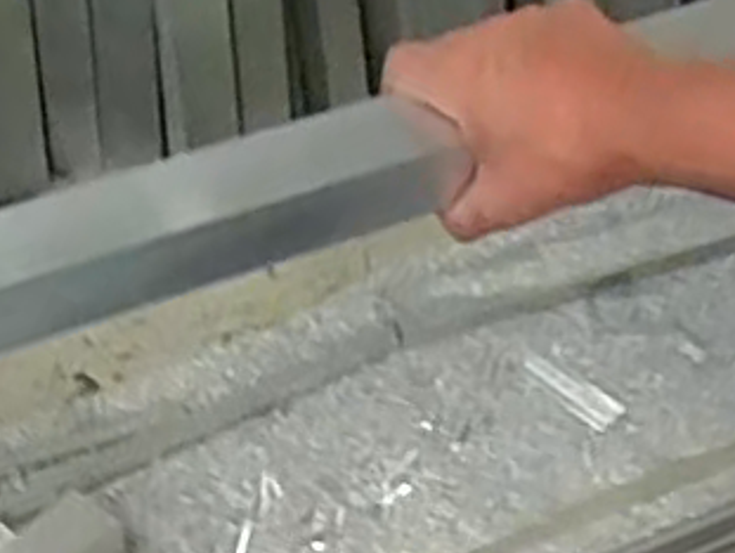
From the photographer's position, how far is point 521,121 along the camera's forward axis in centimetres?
56.2

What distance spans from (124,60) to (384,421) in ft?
2.76

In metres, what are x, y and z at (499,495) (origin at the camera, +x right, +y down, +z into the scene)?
(0.101, 0.167, 1.036)

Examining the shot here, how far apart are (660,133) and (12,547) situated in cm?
60.2

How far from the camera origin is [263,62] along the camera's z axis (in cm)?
176.3

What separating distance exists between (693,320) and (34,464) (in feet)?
1.86

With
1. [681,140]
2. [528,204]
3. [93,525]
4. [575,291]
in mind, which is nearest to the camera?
[681,140]

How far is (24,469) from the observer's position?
1.04 metres

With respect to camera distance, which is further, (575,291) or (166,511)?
(575,291)

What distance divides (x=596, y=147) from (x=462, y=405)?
57.9 centimetres

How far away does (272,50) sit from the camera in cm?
175.7

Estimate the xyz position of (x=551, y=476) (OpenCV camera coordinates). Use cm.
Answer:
(14.3, 15.5, 105.5)

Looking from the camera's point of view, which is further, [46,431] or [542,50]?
[46,431]

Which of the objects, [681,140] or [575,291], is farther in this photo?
[575,291]

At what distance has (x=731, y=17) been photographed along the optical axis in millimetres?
760

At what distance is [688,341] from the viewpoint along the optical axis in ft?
3.82

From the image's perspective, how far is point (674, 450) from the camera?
3.579 feet

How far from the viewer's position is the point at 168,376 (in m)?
1.10

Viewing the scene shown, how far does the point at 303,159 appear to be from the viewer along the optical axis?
58.3 centimetres

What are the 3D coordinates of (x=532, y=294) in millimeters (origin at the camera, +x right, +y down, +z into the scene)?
(144, 16, 1197)

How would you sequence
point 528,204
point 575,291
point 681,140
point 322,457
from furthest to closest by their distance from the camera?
point 575,291 → point 322,457 → point 528,204 → point 681,140

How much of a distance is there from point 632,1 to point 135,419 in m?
1.30

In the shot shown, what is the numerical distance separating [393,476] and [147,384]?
21.7 centimetres
